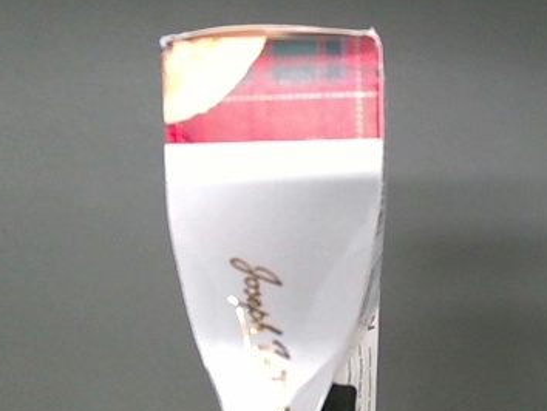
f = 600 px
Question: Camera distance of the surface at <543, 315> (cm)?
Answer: 45 cm

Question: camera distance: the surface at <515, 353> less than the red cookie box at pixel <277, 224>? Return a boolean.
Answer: false

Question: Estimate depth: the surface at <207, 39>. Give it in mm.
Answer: 107 mm

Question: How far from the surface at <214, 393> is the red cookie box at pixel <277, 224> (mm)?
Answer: 426 mm

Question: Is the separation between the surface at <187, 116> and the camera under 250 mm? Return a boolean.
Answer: true

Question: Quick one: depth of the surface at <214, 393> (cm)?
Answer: 50 cm

